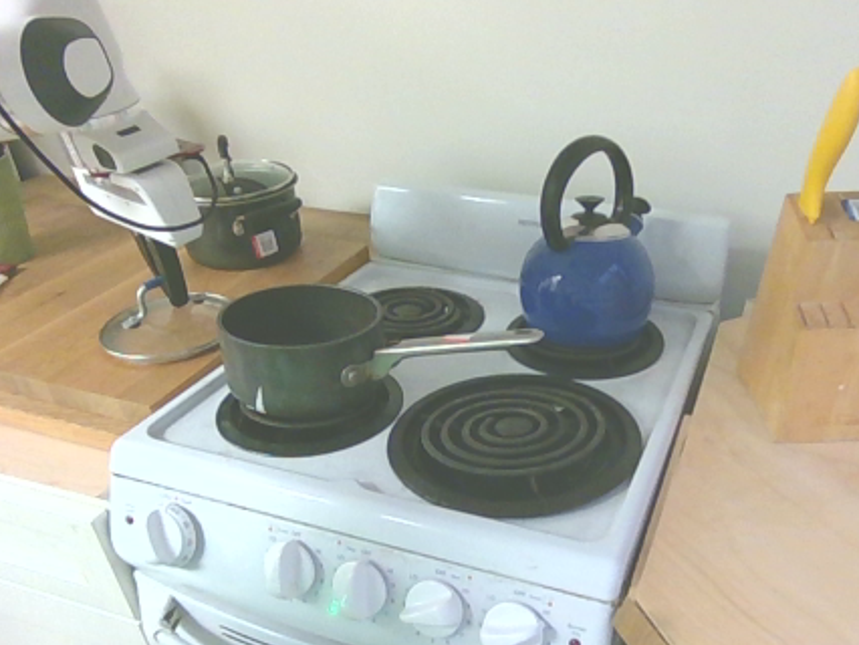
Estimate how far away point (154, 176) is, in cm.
74.9
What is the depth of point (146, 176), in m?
0.74
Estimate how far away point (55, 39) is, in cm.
63.8
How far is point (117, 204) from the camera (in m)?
0.82
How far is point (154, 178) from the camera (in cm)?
74.8
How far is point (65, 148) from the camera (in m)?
0.76
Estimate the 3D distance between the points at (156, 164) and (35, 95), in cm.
12.6
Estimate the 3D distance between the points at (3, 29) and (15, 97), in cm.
5.1
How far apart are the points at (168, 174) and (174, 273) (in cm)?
14.4
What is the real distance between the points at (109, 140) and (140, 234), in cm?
12.6
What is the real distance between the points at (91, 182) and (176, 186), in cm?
15.8
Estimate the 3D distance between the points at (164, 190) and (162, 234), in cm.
4.7
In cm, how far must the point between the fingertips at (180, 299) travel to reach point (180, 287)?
2.1
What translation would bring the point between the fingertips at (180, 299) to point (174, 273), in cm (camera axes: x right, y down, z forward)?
0.6, -2.4, -3.0
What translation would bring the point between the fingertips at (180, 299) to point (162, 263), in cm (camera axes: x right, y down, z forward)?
0.0, -3.2, -4.7
